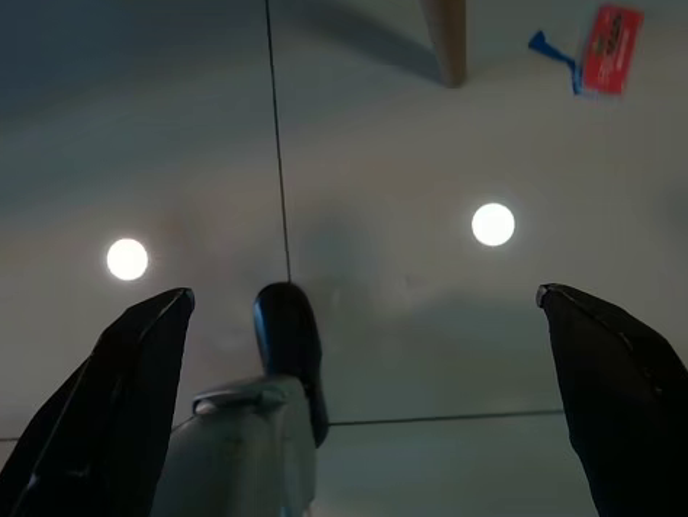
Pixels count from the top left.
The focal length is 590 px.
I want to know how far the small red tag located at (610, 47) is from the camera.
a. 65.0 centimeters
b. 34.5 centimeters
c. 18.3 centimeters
a

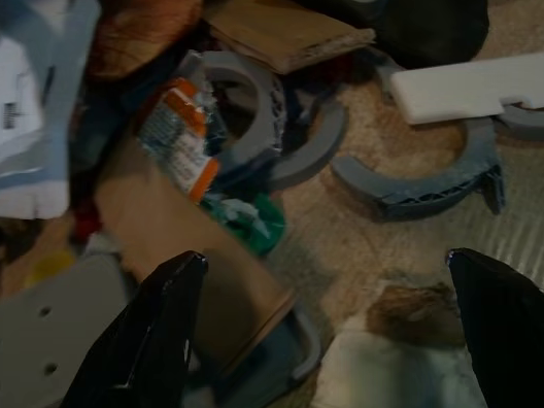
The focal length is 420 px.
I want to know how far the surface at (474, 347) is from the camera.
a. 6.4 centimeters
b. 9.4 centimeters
b

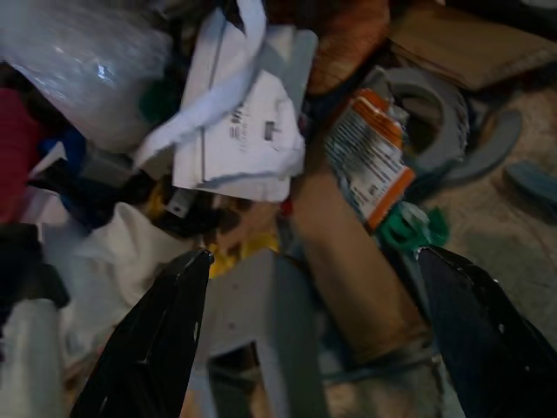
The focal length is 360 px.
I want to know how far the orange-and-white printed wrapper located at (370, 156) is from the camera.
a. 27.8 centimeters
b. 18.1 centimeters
b

